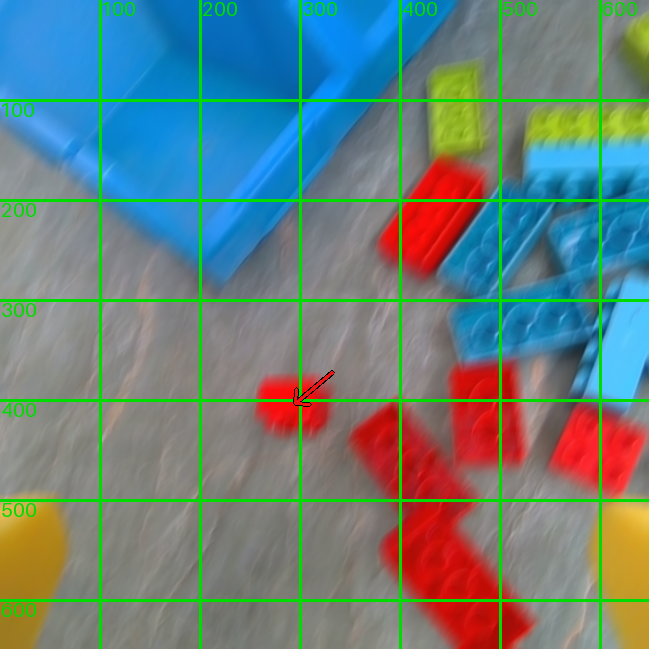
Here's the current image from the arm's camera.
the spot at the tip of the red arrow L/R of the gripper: left
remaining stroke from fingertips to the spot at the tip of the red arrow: 6.5 inches
